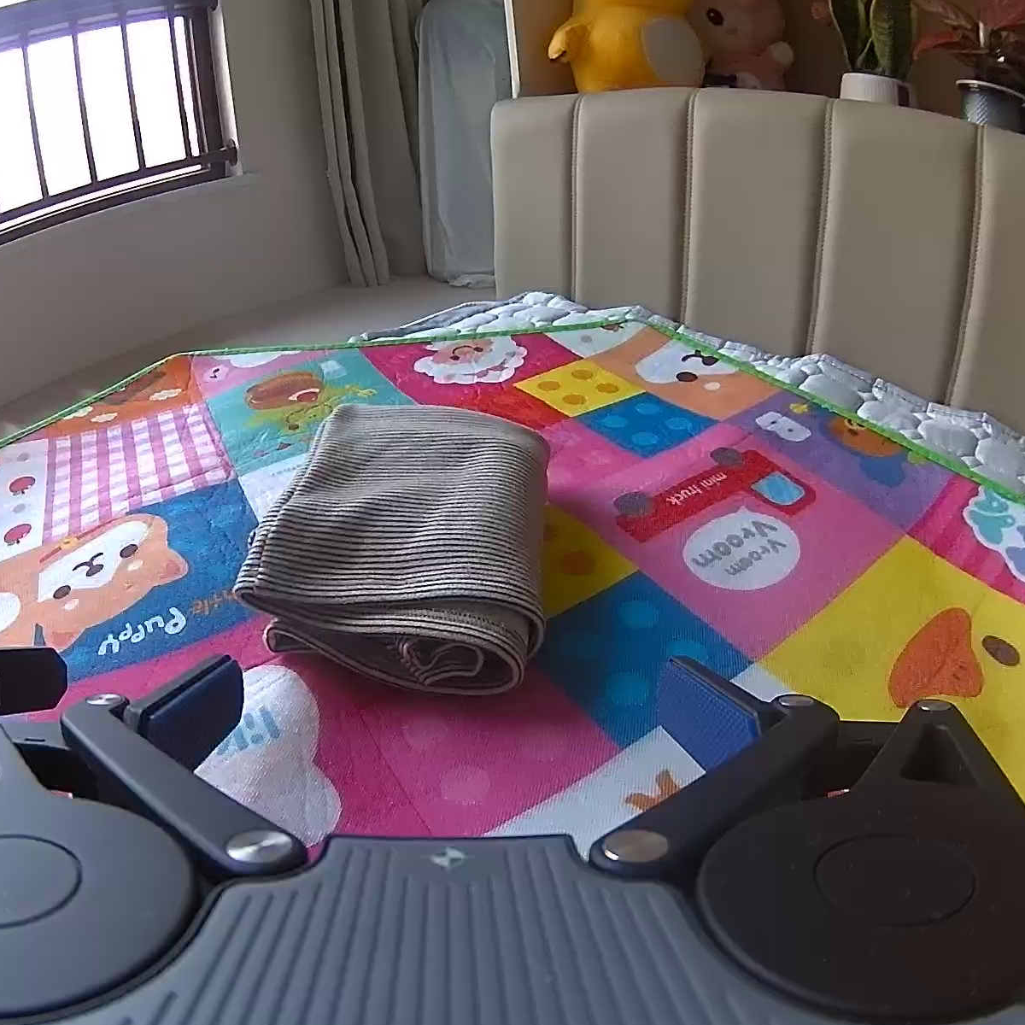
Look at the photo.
**Question:** What does the striped beige-and-brown knitted garment measure across?
**Answer:** Best guess: 0.155 m.

**Question:** At what distance from the camera does the striped beige-and-brown knitted garment appear?
**Answer:** 0.342 m from the camera.

**Question:** Depth to the padded beige headboard, please.
**Answer:** 0.492 m, roughly.

